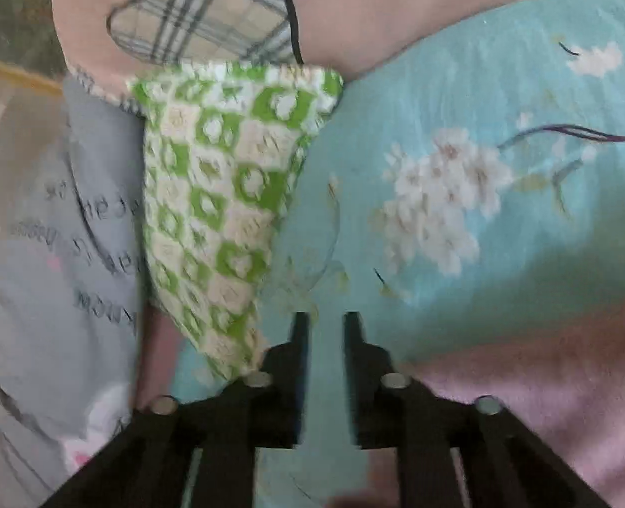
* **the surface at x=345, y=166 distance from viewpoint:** 171 millimetres
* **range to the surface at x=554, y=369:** 67 millimetres
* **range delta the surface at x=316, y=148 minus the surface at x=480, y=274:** 101 millimetres
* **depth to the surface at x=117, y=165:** 296 millimetres
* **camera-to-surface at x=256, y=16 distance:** 150 millimetres
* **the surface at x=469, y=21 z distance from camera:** 100 millimetres
